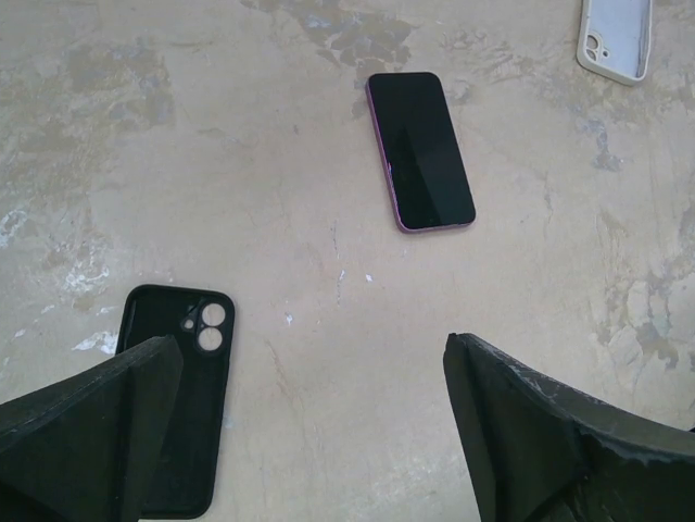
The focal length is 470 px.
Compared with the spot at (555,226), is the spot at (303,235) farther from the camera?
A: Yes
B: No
B
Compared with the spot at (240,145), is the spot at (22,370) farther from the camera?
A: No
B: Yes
A
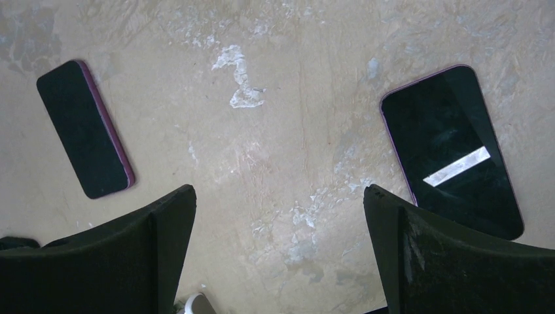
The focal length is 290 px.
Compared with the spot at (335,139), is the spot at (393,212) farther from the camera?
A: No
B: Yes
A
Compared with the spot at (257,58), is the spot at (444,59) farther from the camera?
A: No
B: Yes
A
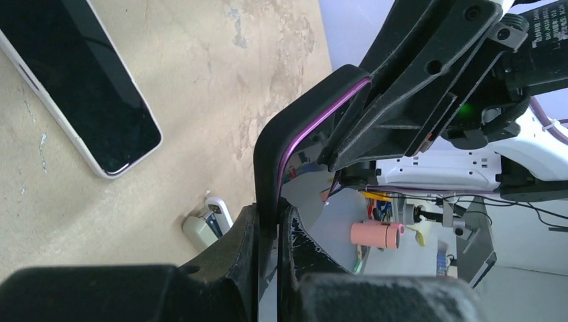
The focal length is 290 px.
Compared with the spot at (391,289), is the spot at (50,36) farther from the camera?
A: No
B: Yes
B
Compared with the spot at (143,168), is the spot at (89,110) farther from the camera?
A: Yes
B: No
B
